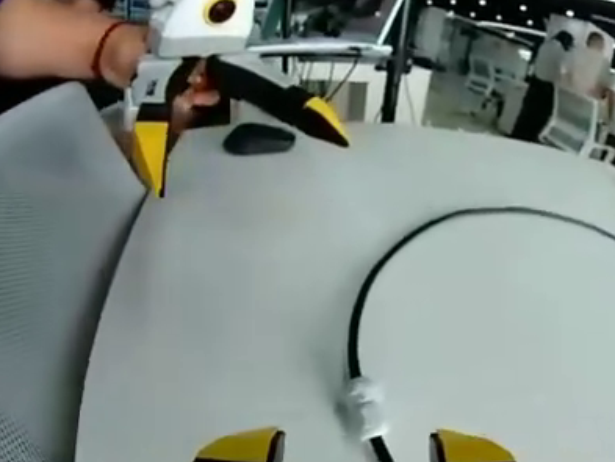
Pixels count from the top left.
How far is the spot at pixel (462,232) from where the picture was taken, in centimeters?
30.5 centimeters
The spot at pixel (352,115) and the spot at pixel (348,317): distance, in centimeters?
203.5 centimeters
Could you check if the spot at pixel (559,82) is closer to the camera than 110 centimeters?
No
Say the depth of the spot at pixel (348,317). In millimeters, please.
212 millimeters
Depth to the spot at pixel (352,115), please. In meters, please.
2.059 meters
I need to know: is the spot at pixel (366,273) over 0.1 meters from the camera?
Yes
